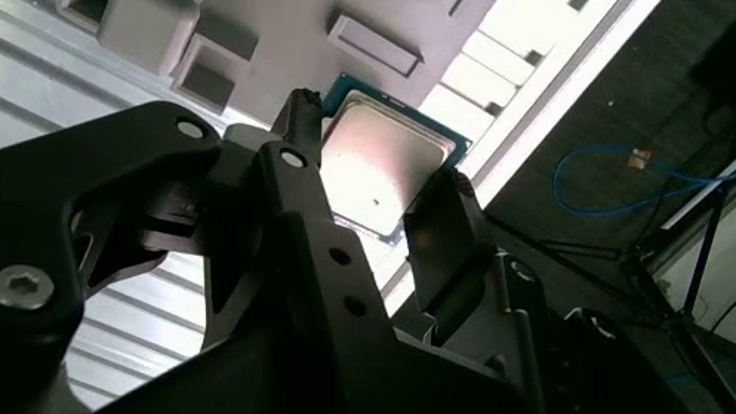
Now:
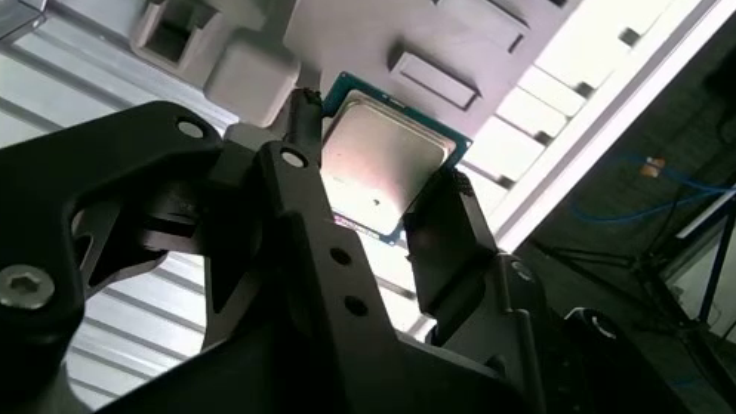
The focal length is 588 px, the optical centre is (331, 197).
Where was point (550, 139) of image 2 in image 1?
[500, 110]
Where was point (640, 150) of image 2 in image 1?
[626, 141]
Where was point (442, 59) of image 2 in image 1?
[381, 24]
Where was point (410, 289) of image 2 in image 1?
hidden
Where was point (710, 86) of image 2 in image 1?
[695, 77]
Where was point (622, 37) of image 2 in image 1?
[571, 2]
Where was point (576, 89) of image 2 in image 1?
[526, 57]
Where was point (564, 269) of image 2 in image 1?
[551, 263]
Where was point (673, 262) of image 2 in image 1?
[660, 255]
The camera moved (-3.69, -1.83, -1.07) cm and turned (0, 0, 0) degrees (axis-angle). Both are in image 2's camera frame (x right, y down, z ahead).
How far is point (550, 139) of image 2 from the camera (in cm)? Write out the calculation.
In image 1: (500, 110)
Lens distortion: small
With the camera's turn undone = (500, 110) rotated by (0, 0, 0) degrees = (500, 110)
Parallax in x = 500 − 550 = -50 px
Pixels from centre = 500 − 331 = 169 px
Depth = (focal length × move right − pixels from centre × move ahead) ÷ parallax = (588 × (-3.69) − 169 × (-1.07)) ÷ (-50) = (-2169.72 − (-180.83)) ÷ (-50) = -1988.89 ÷ (-50) = 39.8 cm
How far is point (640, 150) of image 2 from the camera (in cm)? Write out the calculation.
In image 1: (626, 141)
Lens distortion: small
With the camera's turn undone = (626, 141) rotated by (0, 0, 0) degrees = (626, 141)
Parallax in x = 626 − 640 = -14 px
Pixels from centre = 626 − 331 = 295 px
Depth = (focal length × move right − pixels from centre × move ahead) ÷ parallax = (588 × (-3.69) − 295 × (-1.07)) ÷ (-14) = (-2169.72 − (-315.65)) ÷ (-14) = -1854.07 ÷ (-14) = 132.4 cm
